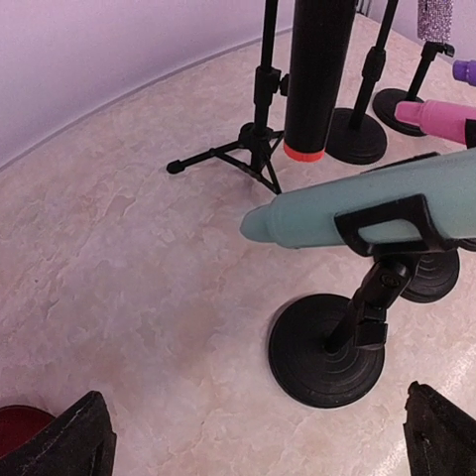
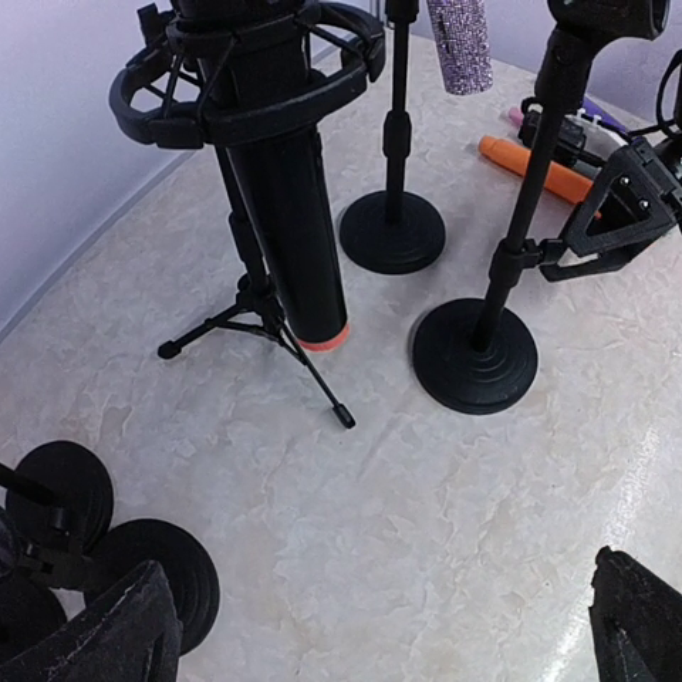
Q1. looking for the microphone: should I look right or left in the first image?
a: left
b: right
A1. b

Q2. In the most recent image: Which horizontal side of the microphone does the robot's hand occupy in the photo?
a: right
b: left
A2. b

